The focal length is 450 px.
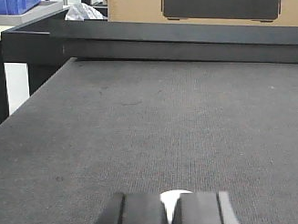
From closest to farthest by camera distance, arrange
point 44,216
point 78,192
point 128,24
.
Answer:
point 44,216 → point 78,192 → point 128,24

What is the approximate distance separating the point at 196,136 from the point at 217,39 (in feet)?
1.297

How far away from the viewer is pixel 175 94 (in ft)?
2.437

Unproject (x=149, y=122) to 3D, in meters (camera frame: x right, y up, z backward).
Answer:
(0.000, -0.014, -0.622)

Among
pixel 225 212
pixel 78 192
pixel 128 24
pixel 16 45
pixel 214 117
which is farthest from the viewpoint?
pixel 16 45

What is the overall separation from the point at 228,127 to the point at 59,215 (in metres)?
0.280

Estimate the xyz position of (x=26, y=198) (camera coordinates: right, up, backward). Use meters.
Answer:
(-0.116, -0.082, -0.438)

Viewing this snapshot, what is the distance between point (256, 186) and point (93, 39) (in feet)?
1.939

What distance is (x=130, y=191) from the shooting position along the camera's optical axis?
1.462 feet

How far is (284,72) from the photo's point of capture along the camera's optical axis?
856mm

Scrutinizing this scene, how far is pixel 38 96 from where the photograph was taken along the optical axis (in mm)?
745

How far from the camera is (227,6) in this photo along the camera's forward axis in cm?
90.9

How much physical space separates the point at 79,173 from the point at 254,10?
1.892 ft

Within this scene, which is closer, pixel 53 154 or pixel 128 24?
pixel 53 154

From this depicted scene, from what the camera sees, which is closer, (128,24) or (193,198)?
(193,198)

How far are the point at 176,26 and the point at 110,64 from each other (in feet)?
0.516

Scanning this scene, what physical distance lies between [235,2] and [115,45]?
0.264m

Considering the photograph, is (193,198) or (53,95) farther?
(53,95)

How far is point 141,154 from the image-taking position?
1.733 ft

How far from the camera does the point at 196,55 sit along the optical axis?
93.7 centimetres

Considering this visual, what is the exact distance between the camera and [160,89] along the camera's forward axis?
76.6 centimetres

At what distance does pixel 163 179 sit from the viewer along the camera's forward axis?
0.468 metres

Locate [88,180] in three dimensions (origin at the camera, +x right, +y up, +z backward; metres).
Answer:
(-0.061, -0.070, -0.468)
